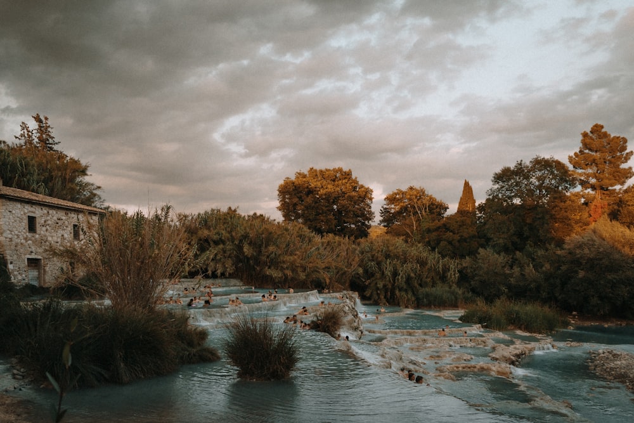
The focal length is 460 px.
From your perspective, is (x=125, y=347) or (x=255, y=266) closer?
(x=125, y=347)

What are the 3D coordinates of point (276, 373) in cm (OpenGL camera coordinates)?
(-55, -216, -616)

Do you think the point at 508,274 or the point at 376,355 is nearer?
the point at 376,355

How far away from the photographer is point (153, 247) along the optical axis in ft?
24.3

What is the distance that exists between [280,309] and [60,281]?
725cm

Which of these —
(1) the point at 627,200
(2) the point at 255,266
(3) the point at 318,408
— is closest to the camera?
(3) the point at 318,408

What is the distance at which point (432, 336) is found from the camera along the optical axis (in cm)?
1311

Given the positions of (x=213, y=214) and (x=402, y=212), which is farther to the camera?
(x=402, y=212)

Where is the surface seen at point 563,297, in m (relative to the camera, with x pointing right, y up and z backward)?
(10.72, -3.74, -20.00)

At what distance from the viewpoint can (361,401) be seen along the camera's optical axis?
17.4 ft

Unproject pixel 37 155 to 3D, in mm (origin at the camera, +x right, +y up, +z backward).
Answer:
(-19309, 3849, -31781)

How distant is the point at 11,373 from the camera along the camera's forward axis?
588 centimetres

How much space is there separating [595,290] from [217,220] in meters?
16.9

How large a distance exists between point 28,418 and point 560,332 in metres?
16.1

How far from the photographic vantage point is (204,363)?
23.9 ft

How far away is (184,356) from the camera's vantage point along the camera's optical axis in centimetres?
718

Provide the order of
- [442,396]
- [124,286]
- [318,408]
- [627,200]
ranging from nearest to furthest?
[318,408] → [442,396] → [124,286] → [627,200]

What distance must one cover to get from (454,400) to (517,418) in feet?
2.54

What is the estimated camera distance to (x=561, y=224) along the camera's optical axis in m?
27.2

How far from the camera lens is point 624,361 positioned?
1076 centimetres

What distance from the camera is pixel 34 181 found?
87.5 feet

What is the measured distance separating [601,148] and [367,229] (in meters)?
19.9

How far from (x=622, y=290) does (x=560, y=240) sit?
29.4 ft
